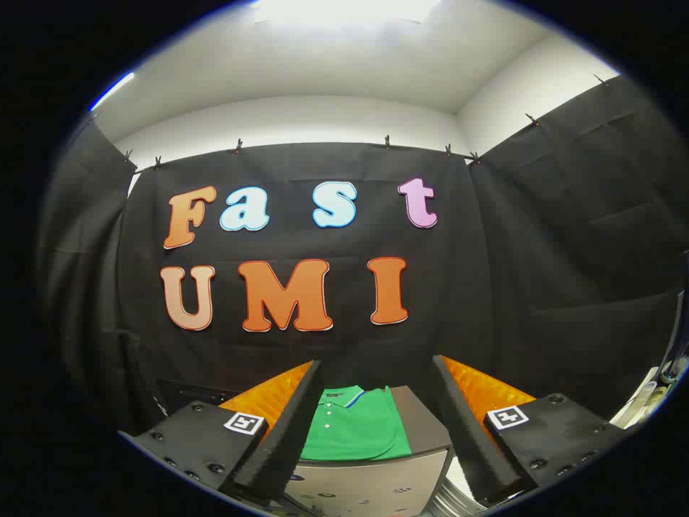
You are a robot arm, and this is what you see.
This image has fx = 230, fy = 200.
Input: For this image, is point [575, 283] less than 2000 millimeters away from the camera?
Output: yes
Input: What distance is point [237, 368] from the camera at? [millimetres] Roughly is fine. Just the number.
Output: 912
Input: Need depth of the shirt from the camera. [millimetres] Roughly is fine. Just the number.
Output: 392
